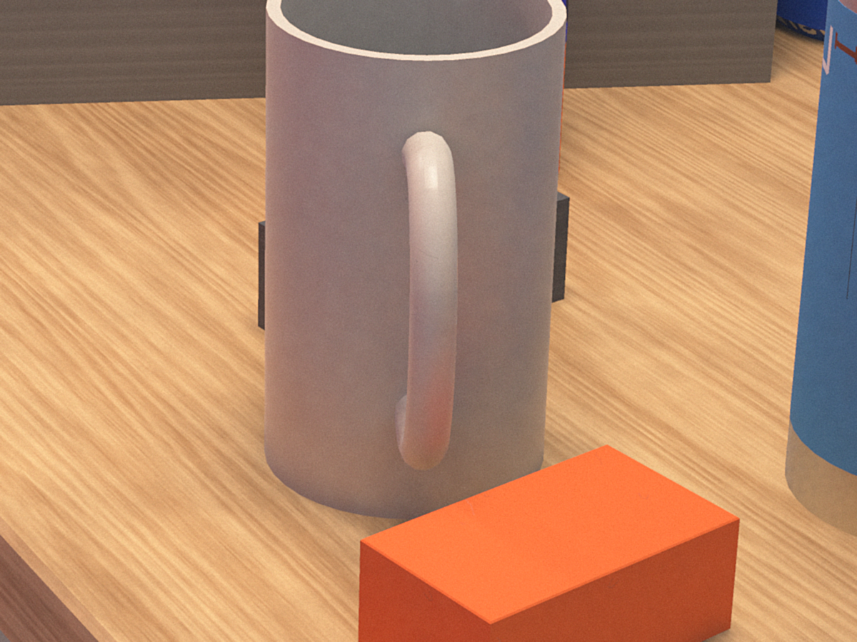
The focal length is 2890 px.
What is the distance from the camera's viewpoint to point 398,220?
0.61 metres

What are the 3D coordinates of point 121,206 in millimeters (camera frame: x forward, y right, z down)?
(799, -85, -32)

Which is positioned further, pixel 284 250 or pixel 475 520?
pixel 284 250

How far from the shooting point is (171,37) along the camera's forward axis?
86.3 centimetres

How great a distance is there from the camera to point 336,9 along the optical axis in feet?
2.14

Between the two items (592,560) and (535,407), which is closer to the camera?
(592,560)

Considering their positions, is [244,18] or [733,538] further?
[244,18]

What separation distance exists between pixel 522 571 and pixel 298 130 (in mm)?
111

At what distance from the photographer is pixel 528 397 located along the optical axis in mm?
650

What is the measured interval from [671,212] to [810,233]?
16.8 centimetres

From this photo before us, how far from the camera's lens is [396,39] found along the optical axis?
662 millimetres

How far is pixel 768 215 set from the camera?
2.645ft

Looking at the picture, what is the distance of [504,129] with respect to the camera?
2.007 feet

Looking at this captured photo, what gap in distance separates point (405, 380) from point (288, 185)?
5.0cm

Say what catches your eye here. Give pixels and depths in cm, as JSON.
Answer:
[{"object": "block", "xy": [556, 562], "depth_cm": 57.7}]

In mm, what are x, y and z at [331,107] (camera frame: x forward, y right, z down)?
(608, -21, -45)

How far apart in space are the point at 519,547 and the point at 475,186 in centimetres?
8.1

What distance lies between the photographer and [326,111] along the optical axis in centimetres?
60.9
